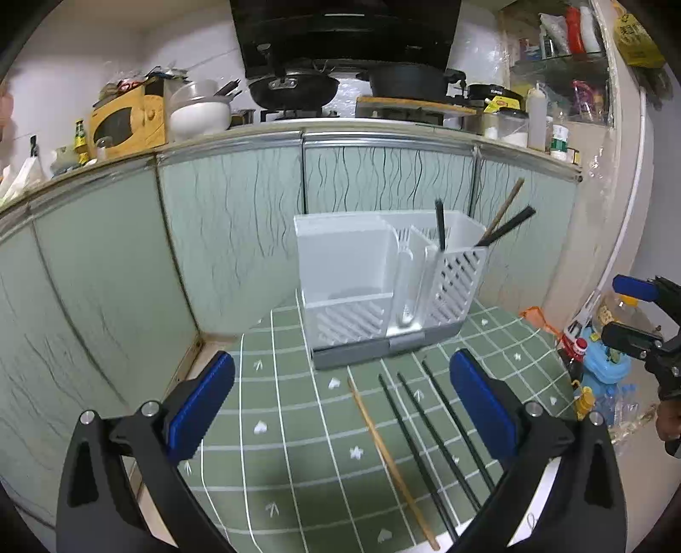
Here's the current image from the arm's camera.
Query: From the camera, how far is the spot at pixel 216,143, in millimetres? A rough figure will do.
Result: 561
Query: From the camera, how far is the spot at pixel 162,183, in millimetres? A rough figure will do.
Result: 605
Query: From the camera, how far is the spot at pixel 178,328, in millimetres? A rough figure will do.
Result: 769
